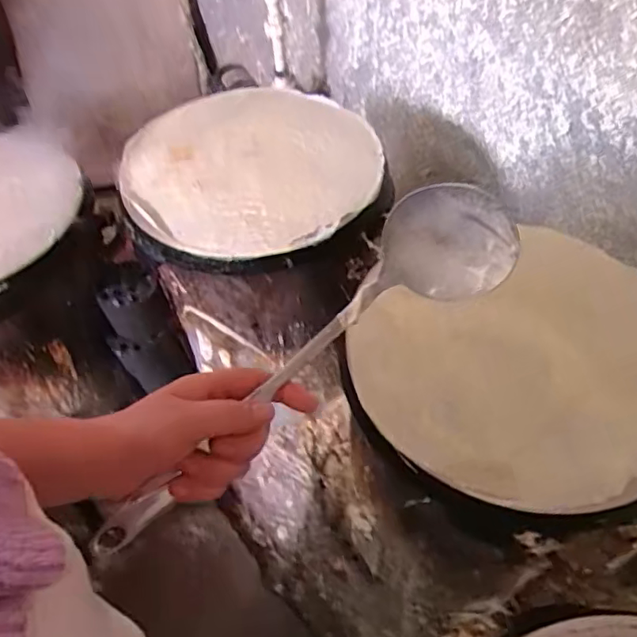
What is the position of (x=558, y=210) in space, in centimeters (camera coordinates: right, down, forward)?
(44.7, -20.2, 107.0)

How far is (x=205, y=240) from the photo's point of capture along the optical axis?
76.3cm

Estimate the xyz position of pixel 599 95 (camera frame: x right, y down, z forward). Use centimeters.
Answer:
(44.7, -35.5, 91.2)

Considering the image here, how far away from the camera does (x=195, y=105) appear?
0.939 metres

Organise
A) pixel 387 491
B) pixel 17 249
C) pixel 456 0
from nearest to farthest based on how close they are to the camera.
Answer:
pixel 387 491
pixel 17 249
pixel 456 0

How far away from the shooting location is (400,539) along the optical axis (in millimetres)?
770

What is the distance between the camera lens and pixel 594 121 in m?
0.940

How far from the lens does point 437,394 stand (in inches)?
23.41

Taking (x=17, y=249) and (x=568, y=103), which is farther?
(x=568, y=103)

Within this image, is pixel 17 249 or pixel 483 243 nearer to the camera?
pixel 483 243

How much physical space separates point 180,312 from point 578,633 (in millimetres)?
687

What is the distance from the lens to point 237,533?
1.386 meters

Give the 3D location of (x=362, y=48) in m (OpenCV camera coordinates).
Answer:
(0.095, -0.577, 1.241)

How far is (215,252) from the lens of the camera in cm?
75.2

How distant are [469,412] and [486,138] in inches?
28.52

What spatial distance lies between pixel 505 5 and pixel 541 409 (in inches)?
28.10

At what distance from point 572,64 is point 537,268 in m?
0.447

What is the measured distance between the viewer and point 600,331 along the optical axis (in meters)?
0.617

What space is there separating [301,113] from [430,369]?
1.647 feet

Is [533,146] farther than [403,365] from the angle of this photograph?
Yes

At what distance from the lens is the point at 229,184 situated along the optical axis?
0.825 meters

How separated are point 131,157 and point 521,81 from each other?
66.4 cm

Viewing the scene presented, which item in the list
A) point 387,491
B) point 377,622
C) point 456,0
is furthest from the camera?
point 377,622
